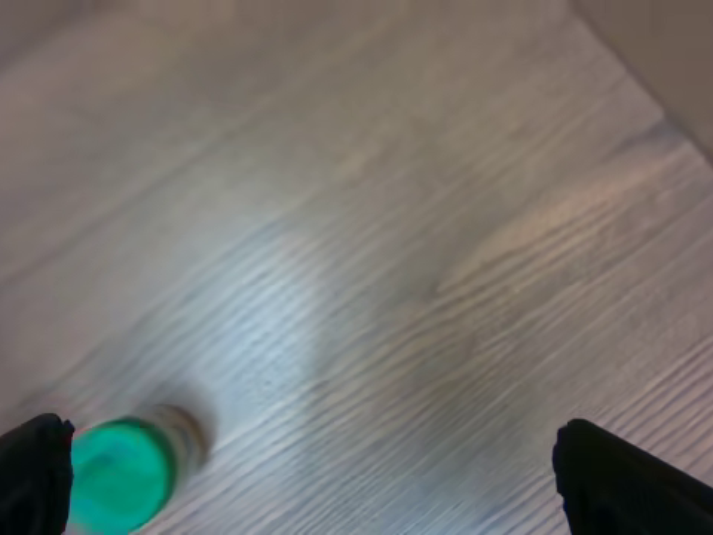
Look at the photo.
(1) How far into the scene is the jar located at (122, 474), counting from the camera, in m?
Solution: roughly 0.281 m
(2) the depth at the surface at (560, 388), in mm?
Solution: roughly 392 mm
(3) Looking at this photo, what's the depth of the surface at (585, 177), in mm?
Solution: roughly 418 mm
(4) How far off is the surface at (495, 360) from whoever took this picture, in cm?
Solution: roughly 39.1 cm
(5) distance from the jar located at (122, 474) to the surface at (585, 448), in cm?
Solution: roughly 28.2 cm
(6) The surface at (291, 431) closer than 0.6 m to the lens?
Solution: yes
